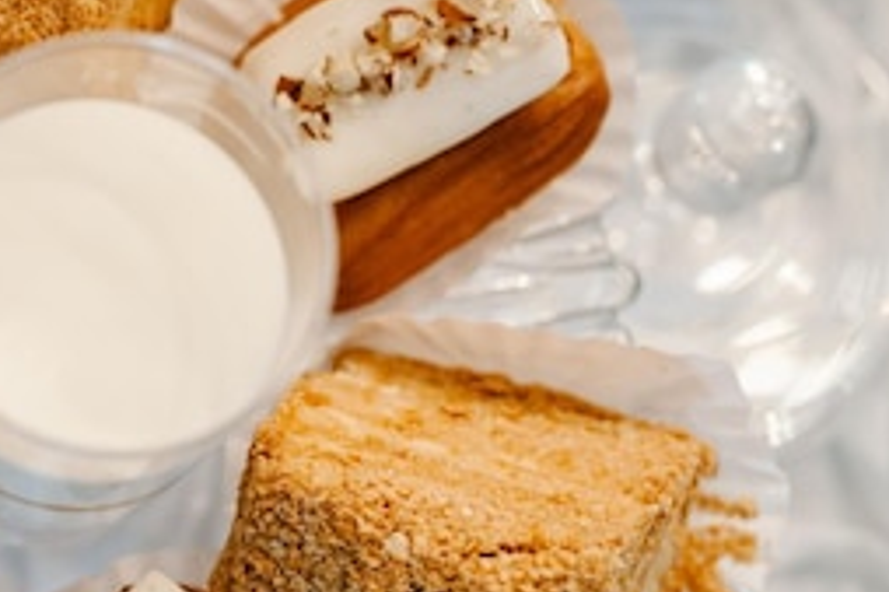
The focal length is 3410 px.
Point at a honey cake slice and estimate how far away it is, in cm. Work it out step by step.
Location: (456, 530)
Edge pixels: (236, 513), (673, 548)
Size in pixels = √((673 - 236)² + (548 - 513)²) = 438 px
Real size ≈ 7.0 cm
Distance from the camera = focal length · real size / size in pixels = 3410 · 7.0 / 438 = 54.5 cm
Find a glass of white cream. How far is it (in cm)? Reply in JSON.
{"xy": [99, 271], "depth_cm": 56.4}
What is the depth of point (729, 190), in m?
0.645
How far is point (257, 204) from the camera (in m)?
0.573
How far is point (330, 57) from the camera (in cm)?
57.1
